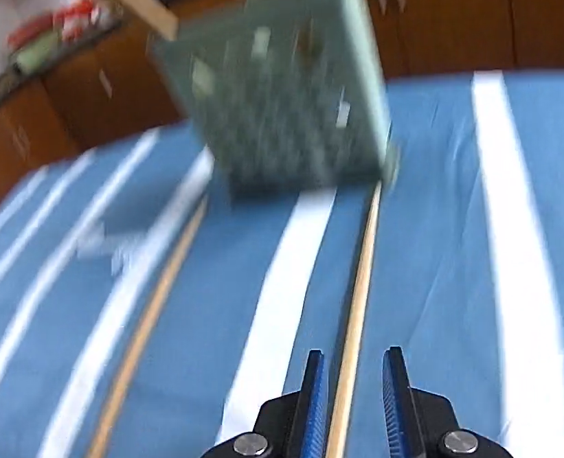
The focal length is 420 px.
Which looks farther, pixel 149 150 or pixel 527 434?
pixel 149 150

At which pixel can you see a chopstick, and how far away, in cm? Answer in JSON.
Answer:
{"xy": [345, 381], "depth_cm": 18.2}

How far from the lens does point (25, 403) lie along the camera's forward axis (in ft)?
0.823

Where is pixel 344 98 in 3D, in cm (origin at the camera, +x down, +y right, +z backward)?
(-7.8, 3.5, -24.4)

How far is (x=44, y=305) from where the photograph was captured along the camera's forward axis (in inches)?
13.07

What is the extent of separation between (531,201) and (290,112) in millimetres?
159

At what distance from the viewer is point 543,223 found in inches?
8.24

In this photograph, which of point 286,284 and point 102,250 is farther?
point 102,250

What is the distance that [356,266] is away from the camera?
23.7 centimetres

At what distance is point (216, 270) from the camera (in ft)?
0.914

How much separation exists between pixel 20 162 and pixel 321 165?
1.752 meters

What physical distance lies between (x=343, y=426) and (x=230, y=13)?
0.220 meters

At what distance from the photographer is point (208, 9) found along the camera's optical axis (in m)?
1.332

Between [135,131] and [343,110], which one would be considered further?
[135,131]

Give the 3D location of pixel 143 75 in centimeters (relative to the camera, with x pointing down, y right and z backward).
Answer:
(-60.7, -57.0, -155.8)

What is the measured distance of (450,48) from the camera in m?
1.244

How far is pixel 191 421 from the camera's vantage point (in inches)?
7.77

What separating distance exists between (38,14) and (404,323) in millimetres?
2773
